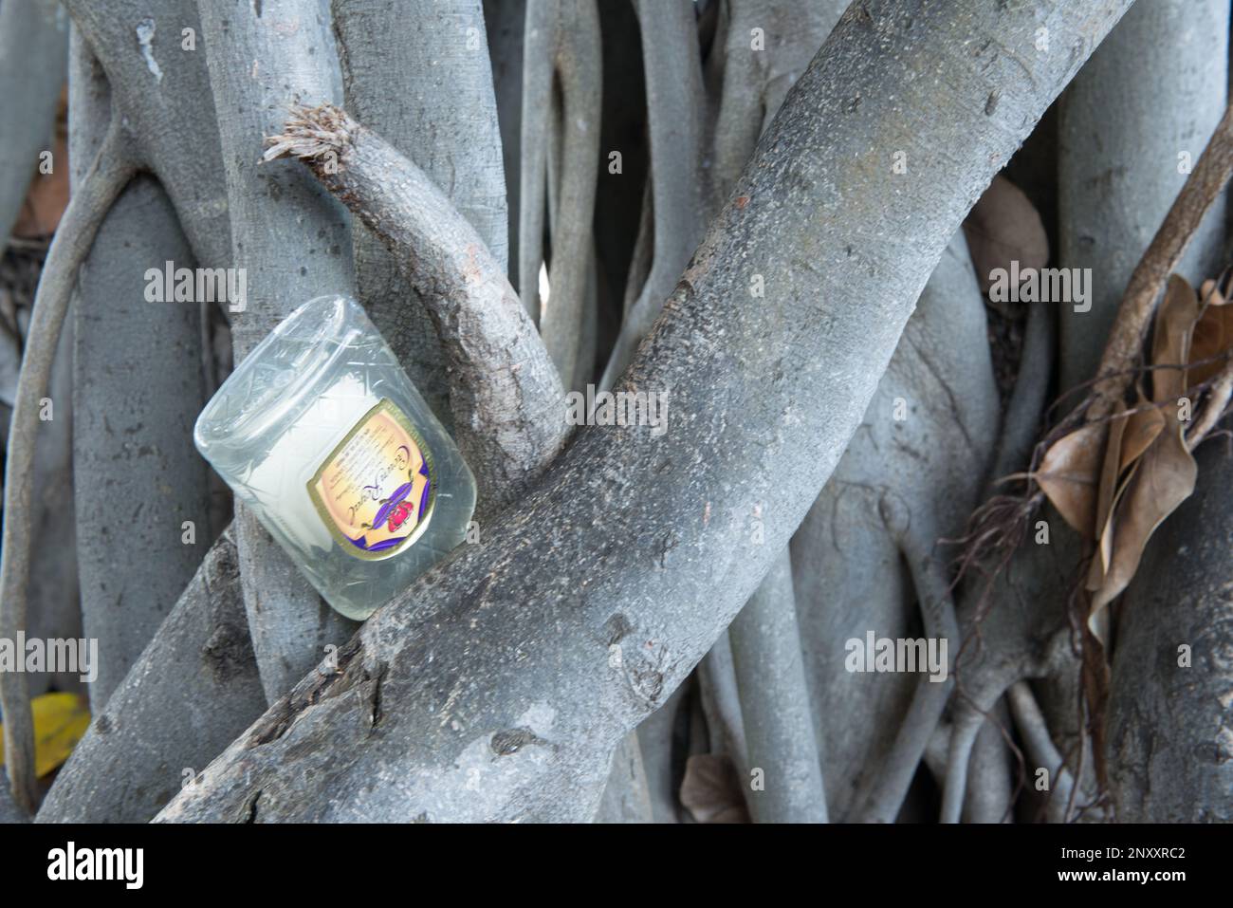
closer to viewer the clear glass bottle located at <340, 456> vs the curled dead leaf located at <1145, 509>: The clear glass bottle.
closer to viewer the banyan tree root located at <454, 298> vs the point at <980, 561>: The banyan tree root located at <454, 298>.
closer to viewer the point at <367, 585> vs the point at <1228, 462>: The point at <367, 585>.
